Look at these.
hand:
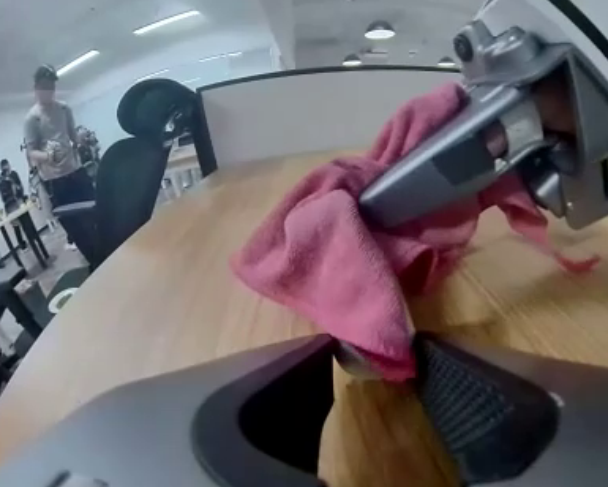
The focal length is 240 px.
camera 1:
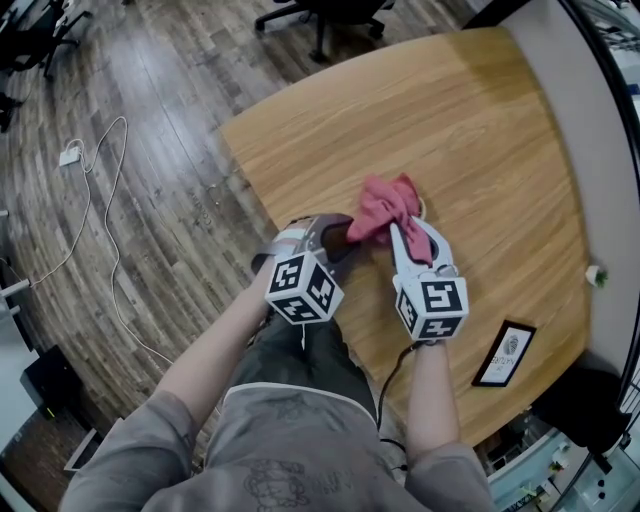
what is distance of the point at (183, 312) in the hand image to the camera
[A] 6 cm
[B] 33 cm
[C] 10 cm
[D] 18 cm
D
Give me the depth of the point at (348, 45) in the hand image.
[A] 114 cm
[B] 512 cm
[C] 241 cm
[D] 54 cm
B
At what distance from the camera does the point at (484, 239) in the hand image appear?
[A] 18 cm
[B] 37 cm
A
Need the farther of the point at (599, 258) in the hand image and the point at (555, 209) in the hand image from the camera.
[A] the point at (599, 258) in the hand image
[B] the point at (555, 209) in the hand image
A
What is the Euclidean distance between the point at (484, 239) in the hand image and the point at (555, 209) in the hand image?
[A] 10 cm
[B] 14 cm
A
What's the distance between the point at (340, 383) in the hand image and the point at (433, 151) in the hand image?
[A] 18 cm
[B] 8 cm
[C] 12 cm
C
